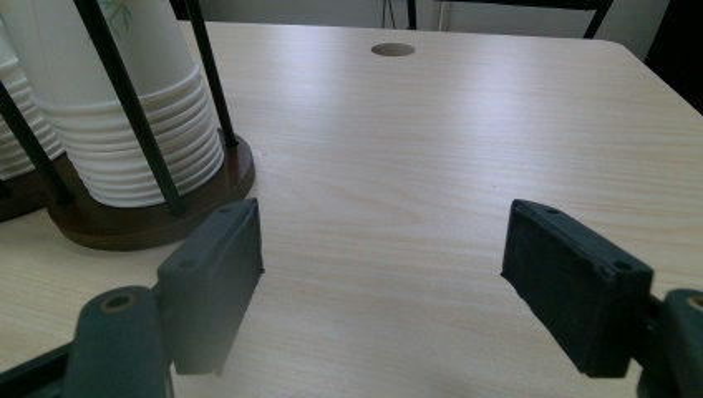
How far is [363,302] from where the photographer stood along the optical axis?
148 mm

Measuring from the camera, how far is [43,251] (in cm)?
17.3

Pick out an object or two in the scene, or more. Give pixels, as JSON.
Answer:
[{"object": "black wire holder", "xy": [131, 92]}]

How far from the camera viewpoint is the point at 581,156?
0.23 m

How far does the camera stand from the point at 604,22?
121.2 cm

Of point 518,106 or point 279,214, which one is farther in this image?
point 518,106

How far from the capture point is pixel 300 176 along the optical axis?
0.22m

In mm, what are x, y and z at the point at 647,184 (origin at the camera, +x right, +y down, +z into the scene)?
(168, -8, 203)

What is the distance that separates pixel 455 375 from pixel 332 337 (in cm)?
4.6

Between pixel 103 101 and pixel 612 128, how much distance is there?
30.6 centimetres

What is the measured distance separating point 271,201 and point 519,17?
140.9 centimetres

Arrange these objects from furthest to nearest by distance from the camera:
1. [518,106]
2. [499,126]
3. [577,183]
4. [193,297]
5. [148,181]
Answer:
[518,106] > [499,126] > [577,183] > [148,181] > [193,297]

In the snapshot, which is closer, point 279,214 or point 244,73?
point 279,214

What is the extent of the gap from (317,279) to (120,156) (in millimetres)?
104

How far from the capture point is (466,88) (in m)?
0.31

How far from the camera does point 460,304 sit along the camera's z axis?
5.76 inches

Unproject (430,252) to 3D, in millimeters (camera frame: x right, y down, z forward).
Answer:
(37, 25, 168)

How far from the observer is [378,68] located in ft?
1.16
